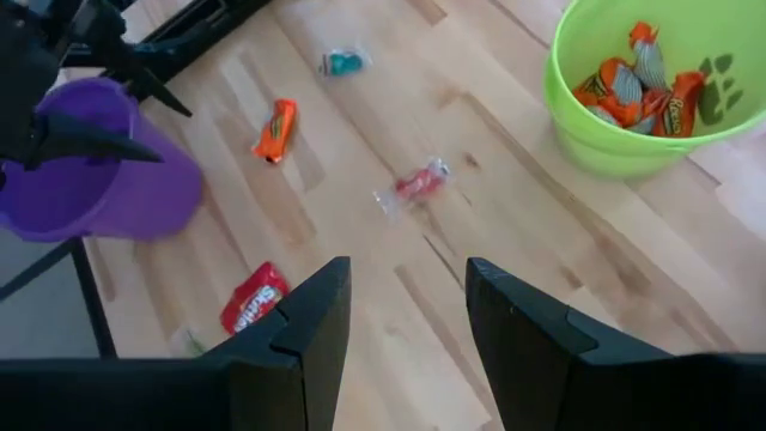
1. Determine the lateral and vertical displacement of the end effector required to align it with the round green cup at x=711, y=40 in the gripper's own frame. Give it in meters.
Shift 0.247 metres to the right and 0.077 metres up.
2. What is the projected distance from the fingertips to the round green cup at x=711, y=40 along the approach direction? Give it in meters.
0.235 metres or so.
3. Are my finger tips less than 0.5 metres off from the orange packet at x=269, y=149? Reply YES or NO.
YES.
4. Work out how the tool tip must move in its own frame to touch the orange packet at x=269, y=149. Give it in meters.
The hand-frame displacement from the fingertips to the orange packet at x=269, y=149 is 0.140 metres to the left, 0.032 metres down and 0.349 metres forward.
